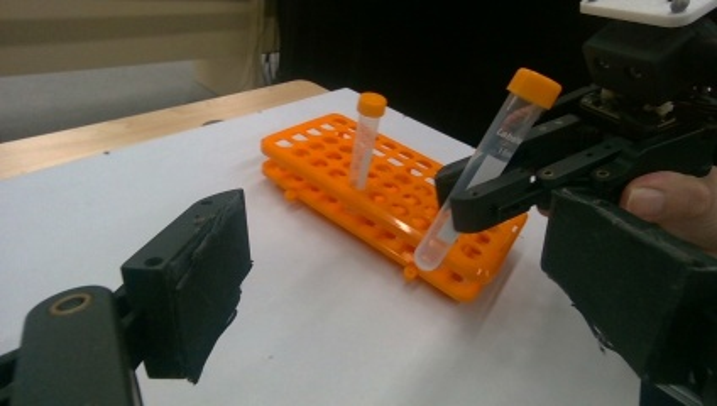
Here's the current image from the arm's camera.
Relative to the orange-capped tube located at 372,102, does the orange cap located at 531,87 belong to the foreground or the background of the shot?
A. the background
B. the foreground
B

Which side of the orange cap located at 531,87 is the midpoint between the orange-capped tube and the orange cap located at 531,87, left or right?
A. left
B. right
A

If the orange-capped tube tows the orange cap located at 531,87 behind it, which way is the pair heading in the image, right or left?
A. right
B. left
B

